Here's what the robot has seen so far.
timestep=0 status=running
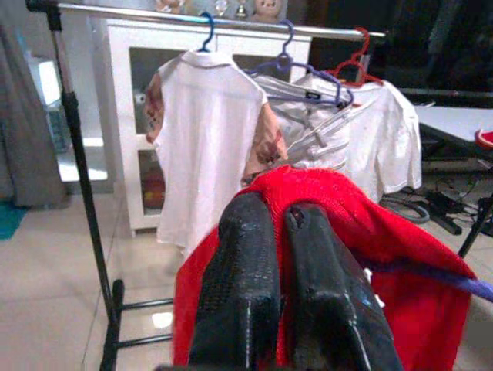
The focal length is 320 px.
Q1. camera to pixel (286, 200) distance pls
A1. It's roughly 84 millimetres from the lens.

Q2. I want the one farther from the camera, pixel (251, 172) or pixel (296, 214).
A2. Pixel (251, 172), I'd say.

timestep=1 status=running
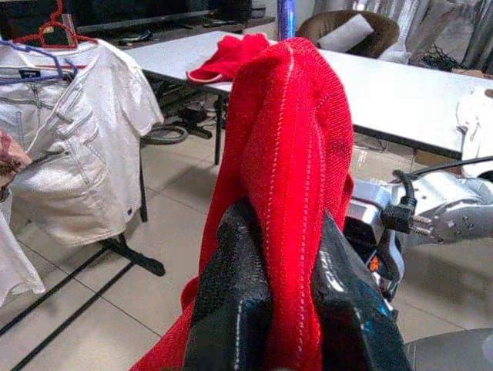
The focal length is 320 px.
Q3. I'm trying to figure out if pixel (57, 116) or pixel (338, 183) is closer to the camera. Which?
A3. Closer: pixel (338, 183)

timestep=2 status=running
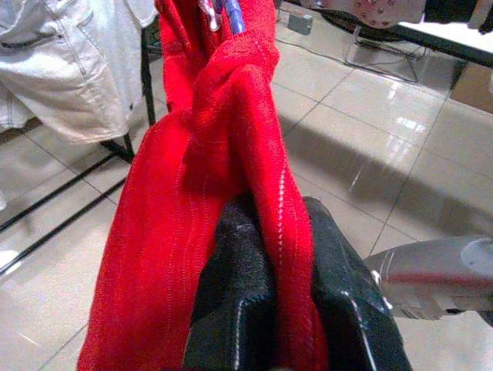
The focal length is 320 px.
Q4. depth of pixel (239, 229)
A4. I'd estimate 65 millimetres.

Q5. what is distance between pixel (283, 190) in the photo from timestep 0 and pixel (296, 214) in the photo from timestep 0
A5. 10 millimetres

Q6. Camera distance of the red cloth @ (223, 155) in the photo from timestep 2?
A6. The depth is 86 millimetres.

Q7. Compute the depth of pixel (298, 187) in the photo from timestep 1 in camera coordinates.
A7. Around 62 millimetres.

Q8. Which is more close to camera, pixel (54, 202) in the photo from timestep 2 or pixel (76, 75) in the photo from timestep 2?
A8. Pixel (76, 75) in the photo from timestep 2 is nearer.

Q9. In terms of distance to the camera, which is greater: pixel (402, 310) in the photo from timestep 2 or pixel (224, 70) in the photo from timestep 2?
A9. Pixel (402, 310) in the photo from timestep 2, I'd say.

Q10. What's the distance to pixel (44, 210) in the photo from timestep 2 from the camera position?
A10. Maybe 1026 millimetres.

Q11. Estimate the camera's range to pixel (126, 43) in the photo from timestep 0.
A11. Estimated at 1013 millimetres.

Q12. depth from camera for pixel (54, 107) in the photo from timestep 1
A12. Around 700 millimetres.

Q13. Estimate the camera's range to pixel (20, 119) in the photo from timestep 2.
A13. It's roughly 853 millimetres from the lens.

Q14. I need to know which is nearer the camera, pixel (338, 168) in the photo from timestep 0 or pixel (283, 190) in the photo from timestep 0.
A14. Pretty sure it's pixel (283, 190) in the photo from timestep 0.

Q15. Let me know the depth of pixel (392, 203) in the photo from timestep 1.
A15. 264 millimetres or so.

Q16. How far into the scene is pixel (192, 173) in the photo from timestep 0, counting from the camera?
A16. It's 796 millimetres away.

